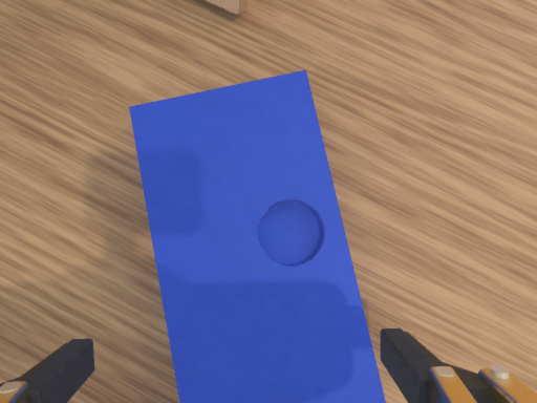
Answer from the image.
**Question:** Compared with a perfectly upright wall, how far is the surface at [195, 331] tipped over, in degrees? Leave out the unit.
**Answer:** 90

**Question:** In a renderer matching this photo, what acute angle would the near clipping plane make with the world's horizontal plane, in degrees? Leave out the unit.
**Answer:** 7

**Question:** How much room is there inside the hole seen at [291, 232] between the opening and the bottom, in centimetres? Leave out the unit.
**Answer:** 0.6

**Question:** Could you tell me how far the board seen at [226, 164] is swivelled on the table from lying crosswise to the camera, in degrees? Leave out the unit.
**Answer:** 78

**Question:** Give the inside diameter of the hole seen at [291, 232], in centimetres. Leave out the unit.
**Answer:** 3.0

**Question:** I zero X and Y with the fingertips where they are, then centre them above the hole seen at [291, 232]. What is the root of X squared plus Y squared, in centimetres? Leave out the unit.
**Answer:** 4.8

